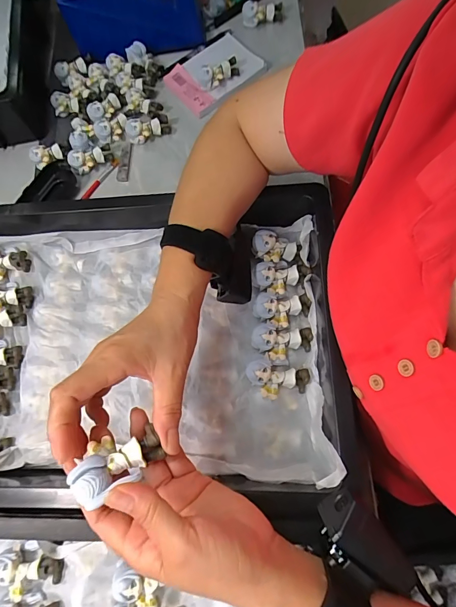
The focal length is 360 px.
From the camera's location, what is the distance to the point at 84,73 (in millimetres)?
545

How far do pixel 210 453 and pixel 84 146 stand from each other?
453 millimetres

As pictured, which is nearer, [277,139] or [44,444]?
[277,139]

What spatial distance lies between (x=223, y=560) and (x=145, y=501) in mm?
56

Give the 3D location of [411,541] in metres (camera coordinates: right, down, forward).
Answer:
(0.305, 0.395, 0.590)

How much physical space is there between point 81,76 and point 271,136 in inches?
14.86

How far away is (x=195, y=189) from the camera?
32.8 centimetres

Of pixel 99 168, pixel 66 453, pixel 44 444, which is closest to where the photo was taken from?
pixel 66 453

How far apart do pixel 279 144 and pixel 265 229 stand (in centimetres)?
11.0

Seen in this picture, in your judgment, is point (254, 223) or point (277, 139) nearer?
point (277, 139)

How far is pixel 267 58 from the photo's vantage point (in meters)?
0.53

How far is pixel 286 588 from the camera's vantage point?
8.23 inches

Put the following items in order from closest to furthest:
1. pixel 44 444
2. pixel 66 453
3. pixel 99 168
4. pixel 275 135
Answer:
pixel 66 453
pixel 275 135
pixel 44 444
pixel 99 168

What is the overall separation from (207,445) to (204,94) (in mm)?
470

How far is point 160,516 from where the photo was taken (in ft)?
0.69

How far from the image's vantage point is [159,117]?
20.17 inches

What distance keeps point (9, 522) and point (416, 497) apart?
45.3 cm

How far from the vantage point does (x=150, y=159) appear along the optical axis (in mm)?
520

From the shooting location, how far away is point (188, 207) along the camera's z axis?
0.33 meters

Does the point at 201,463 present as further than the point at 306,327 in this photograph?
No

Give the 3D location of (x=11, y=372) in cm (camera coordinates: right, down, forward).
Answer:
(-24.8, 7.9, 40.7)

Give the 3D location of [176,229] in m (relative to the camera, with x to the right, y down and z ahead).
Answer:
(-0.047, -0.068, 0.327)

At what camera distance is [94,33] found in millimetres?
514
